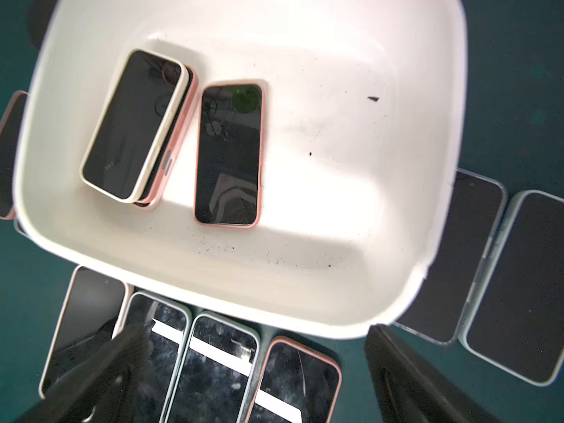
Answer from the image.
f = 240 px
Q: How far should the end effector advance along its axis to be level with the cream-cased phone near <132, 124> (cm)? Just the number.
A: 19.9
Q: How far must the arm move sideways so the gripper is aligned with the cream-cased phone near <132, 124> (cm)?
A: 12.7 to the left
Q: Gripper-frame vertical error to the cream-cased phone near <132, 124> (cm)?
A: 4.8 up
